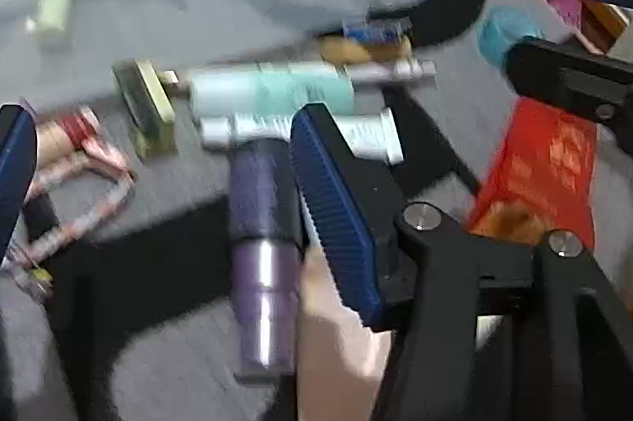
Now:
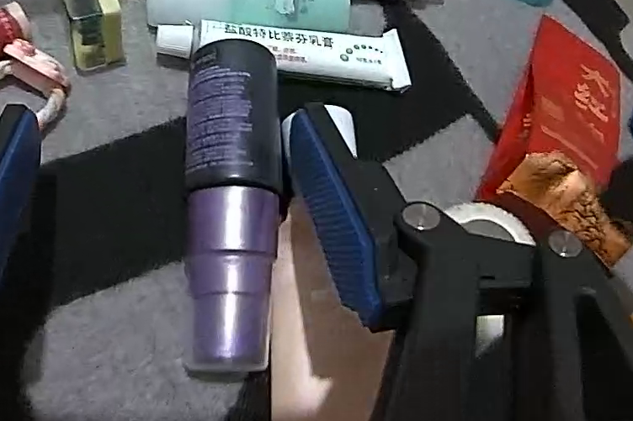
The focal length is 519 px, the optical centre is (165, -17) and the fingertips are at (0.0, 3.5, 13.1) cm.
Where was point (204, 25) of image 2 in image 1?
[237, 118]
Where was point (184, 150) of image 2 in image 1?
[227, 217]
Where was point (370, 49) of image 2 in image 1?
[370, 129]
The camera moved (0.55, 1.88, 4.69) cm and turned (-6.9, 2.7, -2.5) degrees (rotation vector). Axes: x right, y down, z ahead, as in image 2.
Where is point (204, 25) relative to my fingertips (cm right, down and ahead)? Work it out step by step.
Match in image 1: (237, 118)
Lens distortion: too large to triangulate
Estimated depth ≈ 16.3 cm
Right of the camera = (x − centre x) × depth / focal length = (204 − 165) × 16.3 / 519 = 1.2 cm
Down from the camera = (y − centre y) × depth / focal length = (25 − (-17)) × 16.3 / 519 = 1.3 cm
From the fingertips = (right, down, depth) − fingertips = (1.2, 1.3, 16.3) − (0.0, 3.5, 13.1) = (1.2, -2.2, 3.2) cm
Between the fingers? no
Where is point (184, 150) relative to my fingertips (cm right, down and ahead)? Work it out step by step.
Match in image 1: (227, 217)
Lens distortion: too large to triangulate
Estimated depth ≈ 14.6 cm
Right of the camera ≈ 0.5 cm
Down from the camera ≈ 4.9 cm
From the fingertips = (right, down, depth) − fingertips = (0.5, 4.9, 14.6) − (0.0, 3.5, 13.1) = (0.5, 1.4, 1.5) cm
Between the fingers? maybe
